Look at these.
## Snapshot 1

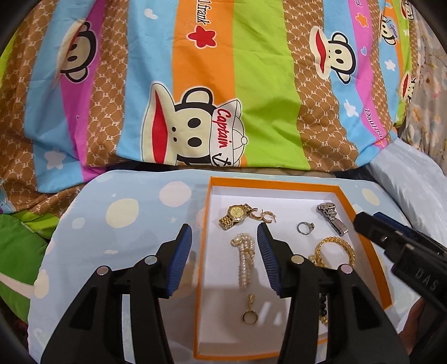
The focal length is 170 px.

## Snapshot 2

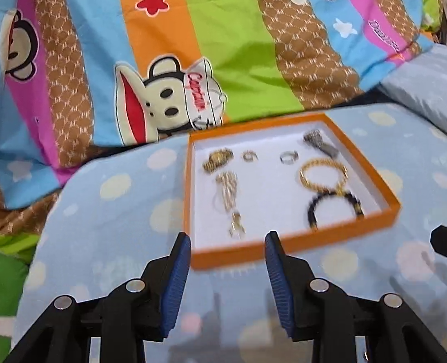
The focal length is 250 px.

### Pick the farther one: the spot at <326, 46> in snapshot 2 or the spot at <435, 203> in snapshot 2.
The spot at <326, 46> in snapshot 2.

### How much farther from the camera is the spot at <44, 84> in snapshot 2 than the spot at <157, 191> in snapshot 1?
8 inches.

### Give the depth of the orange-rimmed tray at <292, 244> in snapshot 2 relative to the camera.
8 inches.

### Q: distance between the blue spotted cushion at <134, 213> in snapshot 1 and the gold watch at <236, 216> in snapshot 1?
5 inches.

